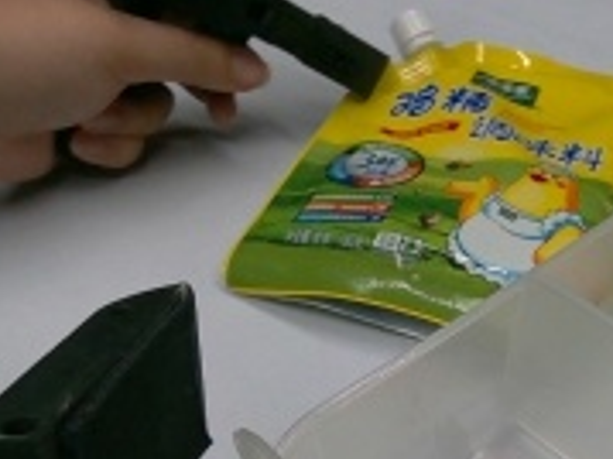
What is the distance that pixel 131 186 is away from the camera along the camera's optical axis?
35.3 cm

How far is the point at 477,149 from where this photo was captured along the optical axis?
0.316m

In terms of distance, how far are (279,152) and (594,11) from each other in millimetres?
236

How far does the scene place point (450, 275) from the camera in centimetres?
26.3

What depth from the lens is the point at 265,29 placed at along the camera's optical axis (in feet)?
1.038

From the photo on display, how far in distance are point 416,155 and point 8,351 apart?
174mm

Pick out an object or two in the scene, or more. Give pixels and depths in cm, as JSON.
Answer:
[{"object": "white screw cap", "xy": [416, 29], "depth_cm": 38.9}, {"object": "yellow spouted pouch", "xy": [450, 176], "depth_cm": 30.3}]

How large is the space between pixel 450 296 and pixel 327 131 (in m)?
0.128

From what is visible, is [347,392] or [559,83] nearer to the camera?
[347,392]

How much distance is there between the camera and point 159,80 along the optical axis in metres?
0.326

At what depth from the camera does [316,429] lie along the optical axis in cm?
16.8

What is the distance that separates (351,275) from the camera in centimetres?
27.0

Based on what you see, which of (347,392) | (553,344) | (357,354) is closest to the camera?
(347,392)

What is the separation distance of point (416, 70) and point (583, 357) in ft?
0.715

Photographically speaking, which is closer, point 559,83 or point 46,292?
point 46,292

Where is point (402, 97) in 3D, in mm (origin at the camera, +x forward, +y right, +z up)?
(360, 47, 63)

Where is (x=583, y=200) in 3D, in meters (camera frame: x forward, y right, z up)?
(0.285, 0.110, 0.012)

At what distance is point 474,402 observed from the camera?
0.669ft
